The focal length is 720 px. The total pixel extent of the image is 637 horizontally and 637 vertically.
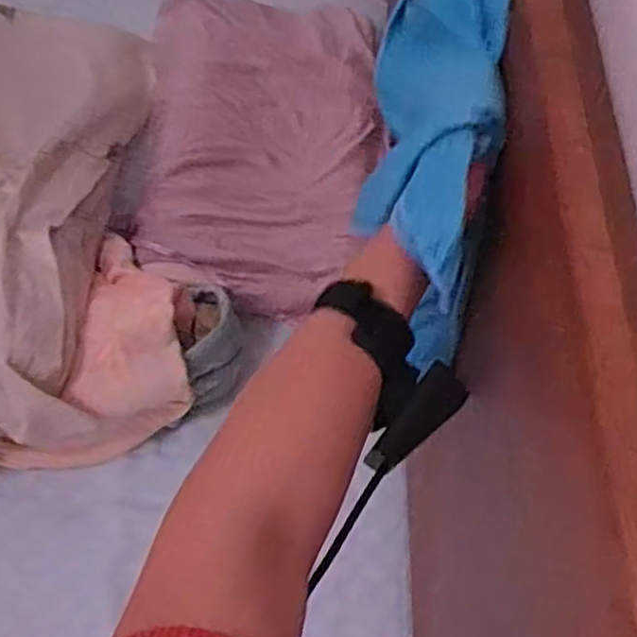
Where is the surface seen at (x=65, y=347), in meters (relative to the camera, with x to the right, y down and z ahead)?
(-0.287, 0.033, 0.841)

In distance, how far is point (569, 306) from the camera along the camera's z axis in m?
0.729

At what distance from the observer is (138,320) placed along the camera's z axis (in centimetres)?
84.7

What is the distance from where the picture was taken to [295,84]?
1.120m

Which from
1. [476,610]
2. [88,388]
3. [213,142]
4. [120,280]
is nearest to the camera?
[476,610]

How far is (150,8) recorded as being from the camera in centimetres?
133.6

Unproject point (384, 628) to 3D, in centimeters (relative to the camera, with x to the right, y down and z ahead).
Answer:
(7.1, 33.3, 76.7)

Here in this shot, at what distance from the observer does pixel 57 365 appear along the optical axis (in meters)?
0.822

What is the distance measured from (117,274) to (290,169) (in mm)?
319

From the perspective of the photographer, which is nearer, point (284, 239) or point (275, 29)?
point (284, 239)

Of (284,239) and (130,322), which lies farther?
(284,239)

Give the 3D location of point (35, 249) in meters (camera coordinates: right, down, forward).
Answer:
(-0.335, -0.081, 0.881)

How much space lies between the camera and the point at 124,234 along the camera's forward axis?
1041 millimetres

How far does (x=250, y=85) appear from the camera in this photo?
111.8 centimetres

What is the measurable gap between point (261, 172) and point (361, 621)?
665 millimetres

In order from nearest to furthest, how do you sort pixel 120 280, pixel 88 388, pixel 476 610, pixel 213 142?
pixel 476 610 < pixel 88 388 < pixel 120 280 < pixel 213 142

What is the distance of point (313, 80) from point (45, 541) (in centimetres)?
76.0

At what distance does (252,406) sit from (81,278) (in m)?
0.644

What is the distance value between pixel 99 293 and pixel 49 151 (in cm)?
28.3

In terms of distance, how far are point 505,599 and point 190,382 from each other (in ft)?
1.385

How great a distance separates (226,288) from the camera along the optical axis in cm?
93.4

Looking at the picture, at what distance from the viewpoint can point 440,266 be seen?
1.356 ft

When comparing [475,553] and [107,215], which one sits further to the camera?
[107,215]
